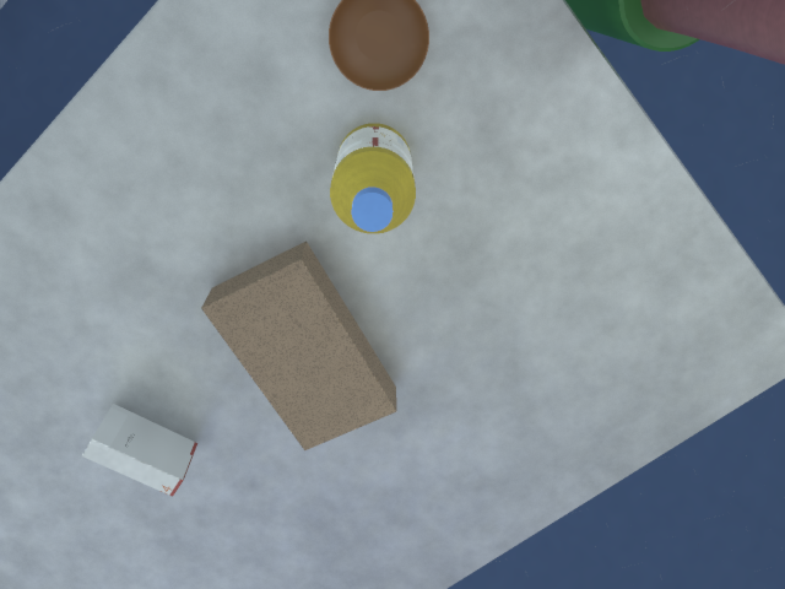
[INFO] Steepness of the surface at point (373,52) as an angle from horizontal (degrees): 1°
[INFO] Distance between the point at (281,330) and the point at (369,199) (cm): 21.0 cm
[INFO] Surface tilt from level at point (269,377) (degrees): 0°
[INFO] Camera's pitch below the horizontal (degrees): 64°
